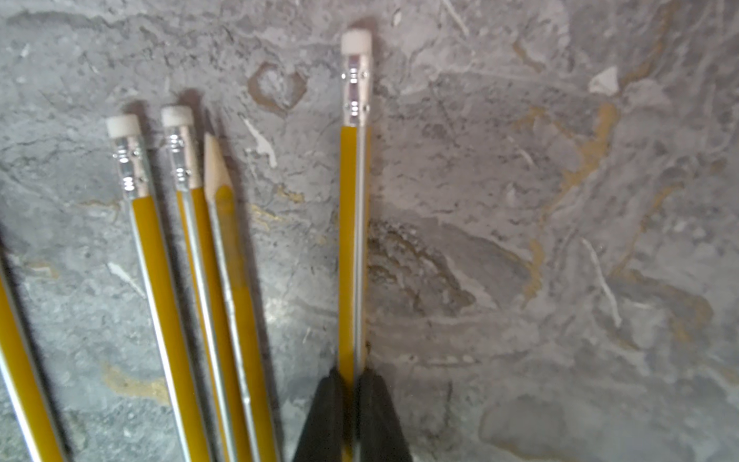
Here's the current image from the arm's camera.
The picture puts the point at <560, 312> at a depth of ten centimetres.
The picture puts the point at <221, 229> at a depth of nine centimetres.
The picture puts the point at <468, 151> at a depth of nine centimetres.
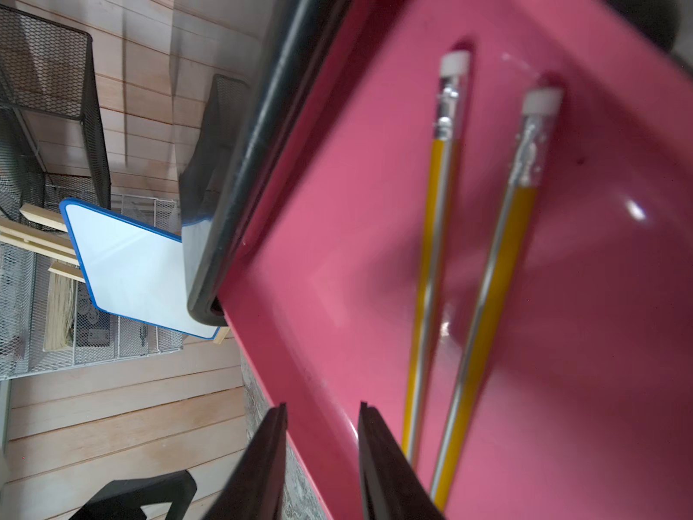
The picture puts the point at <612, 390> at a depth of eight centimetres.
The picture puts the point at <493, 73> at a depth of eight centimetres.
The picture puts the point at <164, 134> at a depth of fifty-two centimetres.
